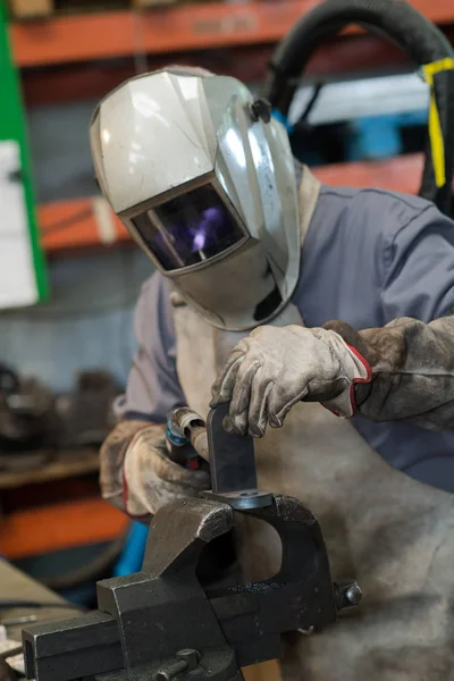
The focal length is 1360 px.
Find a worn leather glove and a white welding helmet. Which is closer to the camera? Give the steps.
Worn leather glove: at (287, 376), depth ≈ 137.2 cm
White welding helmet: at (204, 190), depth ≈ 160.9 cm
Compare the depths: 137.2 < 160.9
Closer to the camera: worn leather glove
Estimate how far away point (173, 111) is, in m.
1.61
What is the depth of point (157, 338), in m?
1.86
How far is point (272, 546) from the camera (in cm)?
171.4
